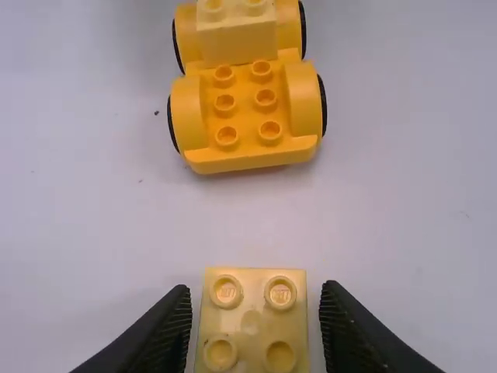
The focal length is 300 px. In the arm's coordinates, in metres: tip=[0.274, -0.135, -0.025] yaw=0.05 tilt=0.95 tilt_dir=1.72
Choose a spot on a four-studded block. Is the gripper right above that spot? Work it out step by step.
Four-studded block: at (253, 318)
Spot straight below the gripper: (256, 299)
Gap right in the image ≈ 0.001 m
Gap up in the image ≈ -0.006 m
Image right, in the arm's axes = (cos(yaw), sin(yaw)) = (cos(0.05), sin(0.05)) = (0.999, 0.050)
Image up, in the arm's axes = (-sin(yaw), cos(yaw)) = (-0.050, 0.999)
Move = gap right × image right + gap up × image up = 0.001 × (0.999, 0.050) + (-0.006) × (-0.050, 0.999) = (0.001, -0.006) m
Goal = tip + move = (0.274, -0.135) + (0.001, -0.006) = (0.275, -0.141) m
Length of the move = √(0.001² + (-0.006)²) = 0.006 m
Lined up (within 0.02 m)? 0.006 < 0.02, so yes
